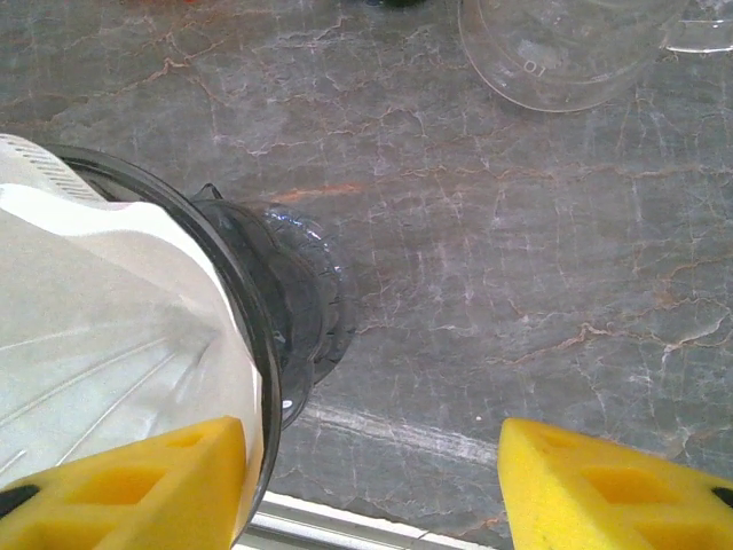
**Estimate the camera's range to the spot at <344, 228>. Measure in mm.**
It's about 262 mm away.

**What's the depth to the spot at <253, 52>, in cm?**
The spot at <253, 52> sits about 26.1 cm away.

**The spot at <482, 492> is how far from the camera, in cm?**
26.5 cm.

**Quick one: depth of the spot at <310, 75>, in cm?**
About 25.9 cm.

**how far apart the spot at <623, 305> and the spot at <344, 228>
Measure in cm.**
Best guess: 16.6 cm.

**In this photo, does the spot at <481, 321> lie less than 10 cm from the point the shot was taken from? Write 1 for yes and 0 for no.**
0

